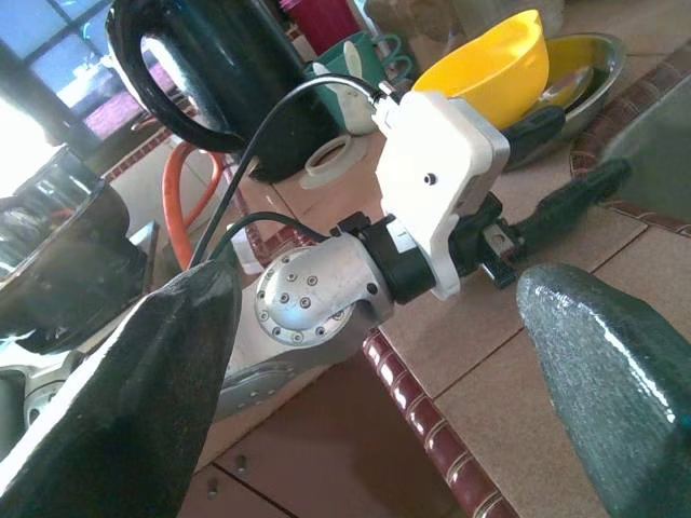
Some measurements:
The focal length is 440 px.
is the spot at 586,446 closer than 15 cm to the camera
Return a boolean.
true

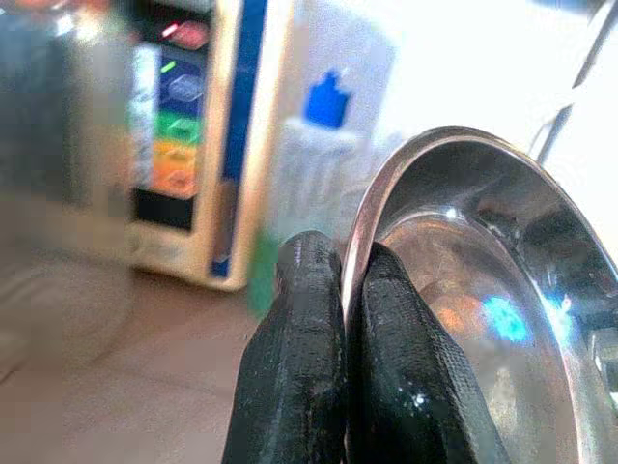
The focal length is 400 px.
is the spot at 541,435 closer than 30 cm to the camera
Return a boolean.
true

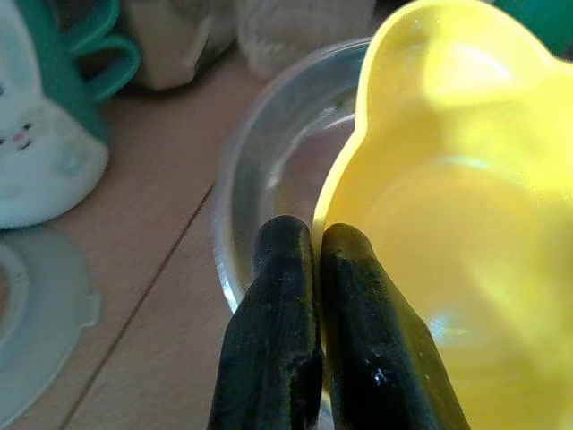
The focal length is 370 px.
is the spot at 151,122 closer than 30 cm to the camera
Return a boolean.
true

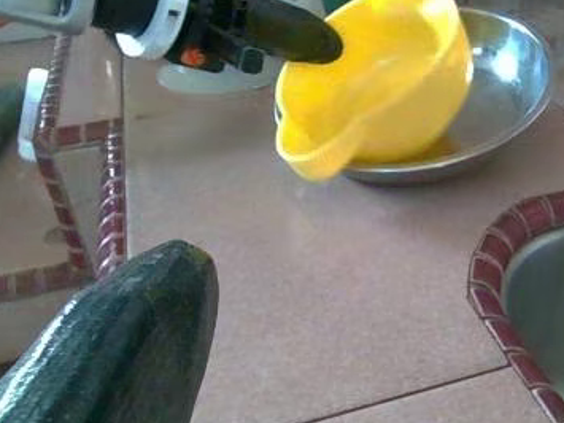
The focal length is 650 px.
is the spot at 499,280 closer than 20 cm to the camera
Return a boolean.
false

